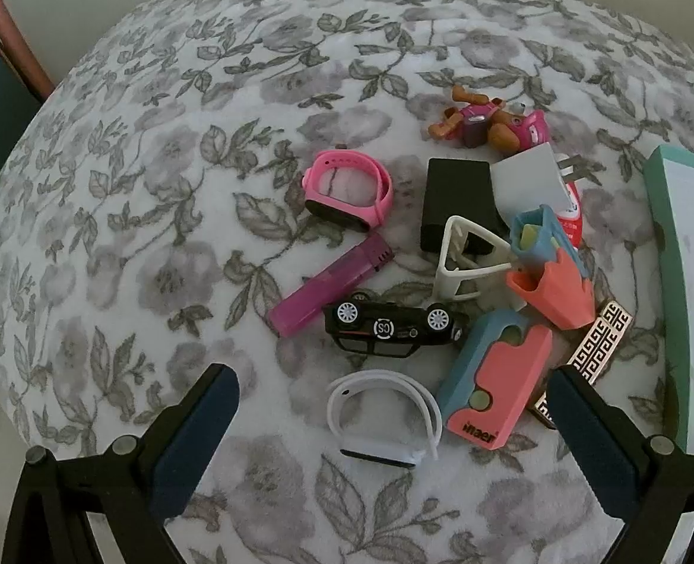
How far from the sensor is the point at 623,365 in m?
0.163

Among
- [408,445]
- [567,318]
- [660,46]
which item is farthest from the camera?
[660,46]

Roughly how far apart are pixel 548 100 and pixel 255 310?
268 millimetres

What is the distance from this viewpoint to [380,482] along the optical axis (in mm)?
172

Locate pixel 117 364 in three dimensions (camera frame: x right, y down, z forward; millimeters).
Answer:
(-169, 61, 223)

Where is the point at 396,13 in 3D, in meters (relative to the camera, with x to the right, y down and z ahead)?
(0.044, -0.280, 0.304)

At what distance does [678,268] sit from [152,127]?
0.445 meters

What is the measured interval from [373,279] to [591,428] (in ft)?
0.497

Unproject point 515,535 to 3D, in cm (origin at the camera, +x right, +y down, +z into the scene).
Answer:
(8.5, 13.9, 14.6)

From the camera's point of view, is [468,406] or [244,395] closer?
[468,406]

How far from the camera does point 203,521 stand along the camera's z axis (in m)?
0.177

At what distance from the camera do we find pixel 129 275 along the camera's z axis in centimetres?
24.6

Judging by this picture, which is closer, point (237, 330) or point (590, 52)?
point (237, 330)

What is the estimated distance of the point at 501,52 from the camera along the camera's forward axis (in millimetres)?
250

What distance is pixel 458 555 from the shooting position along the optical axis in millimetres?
149

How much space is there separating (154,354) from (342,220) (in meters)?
0.155

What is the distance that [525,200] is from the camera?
0.178 m

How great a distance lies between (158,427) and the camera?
7.7 centimetres

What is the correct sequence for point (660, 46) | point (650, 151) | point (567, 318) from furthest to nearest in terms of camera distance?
point (660, 46), point (650, 151), point (567, 318)

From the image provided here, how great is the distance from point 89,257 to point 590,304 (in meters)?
0.371

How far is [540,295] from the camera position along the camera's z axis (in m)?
0.138

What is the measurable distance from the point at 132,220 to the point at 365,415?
9.35 inches

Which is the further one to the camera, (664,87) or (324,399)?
(664,87)
